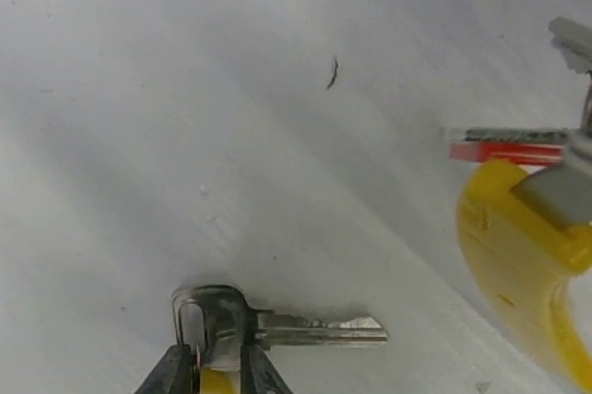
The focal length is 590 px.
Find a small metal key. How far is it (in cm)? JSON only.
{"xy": [232, 324], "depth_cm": 14.4}
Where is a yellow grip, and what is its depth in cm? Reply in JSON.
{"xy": [522, 259], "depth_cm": 7.1}
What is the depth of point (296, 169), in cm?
13.5
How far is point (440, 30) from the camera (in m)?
0.121
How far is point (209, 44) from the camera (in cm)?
13.2
